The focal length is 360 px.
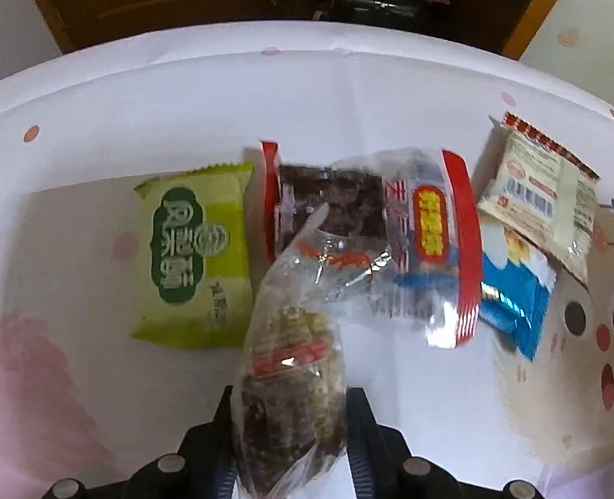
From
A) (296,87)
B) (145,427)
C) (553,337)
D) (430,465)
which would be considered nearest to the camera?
(430,465)

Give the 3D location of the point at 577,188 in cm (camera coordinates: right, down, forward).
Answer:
(14.0, -3.9, 14.6)

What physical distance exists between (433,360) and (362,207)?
0.064 metres

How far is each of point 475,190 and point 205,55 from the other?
16.1 centimetres

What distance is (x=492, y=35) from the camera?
541mm

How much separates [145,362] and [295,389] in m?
0.068

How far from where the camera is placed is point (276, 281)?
3.91 inches

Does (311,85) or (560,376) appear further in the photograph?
(311,85)

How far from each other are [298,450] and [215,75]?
0.178 meters

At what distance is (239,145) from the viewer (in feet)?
0.509

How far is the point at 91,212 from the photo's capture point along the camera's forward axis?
0.458 ft

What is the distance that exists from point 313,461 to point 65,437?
4.14 inches

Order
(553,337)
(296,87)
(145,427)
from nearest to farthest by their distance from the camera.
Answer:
(145,427)
(553,337)
(296,87)

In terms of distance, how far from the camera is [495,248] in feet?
0.399

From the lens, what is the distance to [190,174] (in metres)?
0.129

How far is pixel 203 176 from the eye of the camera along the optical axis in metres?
0.129

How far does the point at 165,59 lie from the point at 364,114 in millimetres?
118

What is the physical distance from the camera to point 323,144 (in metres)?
0.158

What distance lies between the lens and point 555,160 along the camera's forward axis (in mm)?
153

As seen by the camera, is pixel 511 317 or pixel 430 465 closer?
pixel 430 465

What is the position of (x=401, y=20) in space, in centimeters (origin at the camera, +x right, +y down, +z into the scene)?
(22.8, -56.2, 71.0)

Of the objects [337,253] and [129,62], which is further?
[129,62]

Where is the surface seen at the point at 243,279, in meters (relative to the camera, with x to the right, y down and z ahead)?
(-0.021, 0.010, 0.118)
